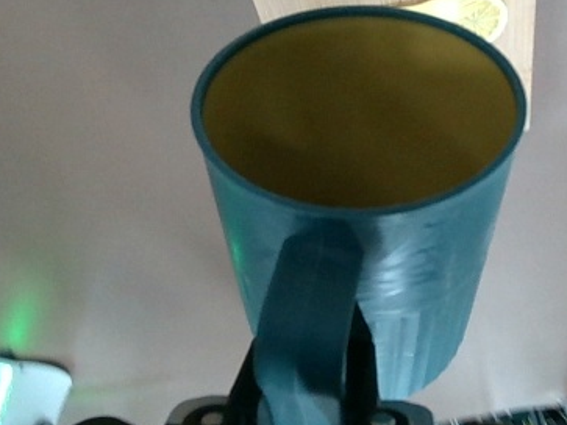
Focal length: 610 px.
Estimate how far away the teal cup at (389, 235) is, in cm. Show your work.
Physical size ~ 11.1 cm
Edges: (332, 8), (427, 383)
Size in pixels = sqrt((427 - 332)**2 + (383 - 8)**2) = 387 px
Distance from the camera = focal length * physical size / size in pixels = 610 * 11.1 / 387 = 17.5 cm
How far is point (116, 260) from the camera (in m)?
0.795
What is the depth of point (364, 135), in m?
0.180
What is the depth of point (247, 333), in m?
1.004
